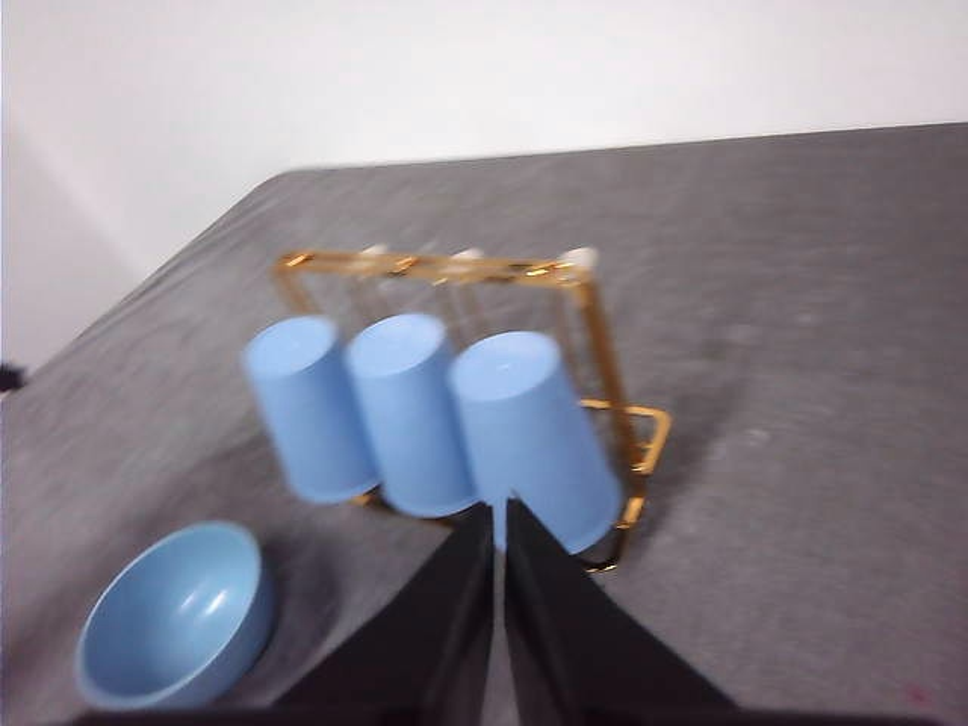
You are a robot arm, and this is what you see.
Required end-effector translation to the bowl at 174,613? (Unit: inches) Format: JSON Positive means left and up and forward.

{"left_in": 8.5, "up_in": -10.0, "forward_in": 10.4}

